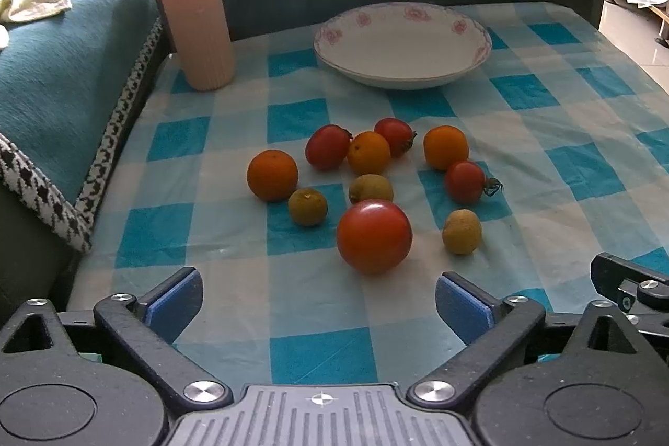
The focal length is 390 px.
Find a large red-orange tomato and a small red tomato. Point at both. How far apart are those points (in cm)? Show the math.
Large red-orange tomato: pixel (373, 232), depth ≈ 21.0 cm
Small red tomato: pixel (393, 131), depth ≈ 28.7 cm
Offset in the image plane ≈ 7.1 cm
Depth offset = 28.7 − 21.0 = 7.7 cm
Straight-line distance = √(offset in the image plane² + depth offset²) = √(7.1² + 7.7²) = 10.5 cm
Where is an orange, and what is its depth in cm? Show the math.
Location: (271, 171)
Edges: (246, 175), (298, 175)
Apparent size = 298 − 246 = 52 px
Real size ≈ 3.6 cm
Depth = focal length × real size ÷ apparent size = 390 × 3.6 ÷ 52 = 27.0 cm
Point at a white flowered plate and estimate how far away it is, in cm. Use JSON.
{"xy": [393, 46], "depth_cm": 40.1}
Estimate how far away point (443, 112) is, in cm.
32.6
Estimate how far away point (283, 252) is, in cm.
24.6
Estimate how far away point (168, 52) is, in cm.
48.0
